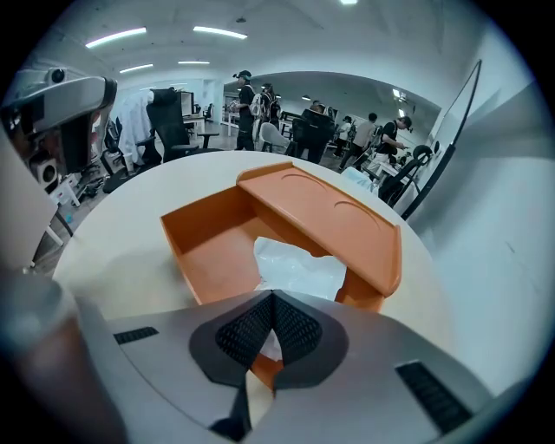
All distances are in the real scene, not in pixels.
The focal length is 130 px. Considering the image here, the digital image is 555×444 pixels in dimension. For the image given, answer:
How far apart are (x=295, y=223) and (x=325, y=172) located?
45.4cm

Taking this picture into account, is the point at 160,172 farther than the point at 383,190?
No

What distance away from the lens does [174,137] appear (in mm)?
982

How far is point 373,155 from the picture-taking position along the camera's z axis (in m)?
1.771

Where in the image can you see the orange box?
(208, 251)

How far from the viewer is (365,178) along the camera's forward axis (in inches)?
38.48

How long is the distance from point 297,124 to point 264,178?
1.677 m

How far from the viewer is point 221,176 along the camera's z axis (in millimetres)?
356

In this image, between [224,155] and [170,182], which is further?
[224,155]

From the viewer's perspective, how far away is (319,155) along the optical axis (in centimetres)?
173.0

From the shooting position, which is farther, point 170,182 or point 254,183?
point 170,182

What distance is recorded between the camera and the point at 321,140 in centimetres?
147.1

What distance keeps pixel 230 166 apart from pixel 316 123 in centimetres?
150.7

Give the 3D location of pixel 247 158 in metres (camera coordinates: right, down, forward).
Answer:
(-0.107, -0.255, 0.468)

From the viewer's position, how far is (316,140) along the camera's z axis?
4.839ft

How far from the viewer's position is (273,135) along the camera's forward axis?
1428 millimetres

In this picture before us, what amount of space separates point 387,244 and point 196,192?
40.4 cm

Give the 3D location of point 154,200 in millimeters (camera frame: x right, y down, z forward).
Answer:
(-289, -56, 246)
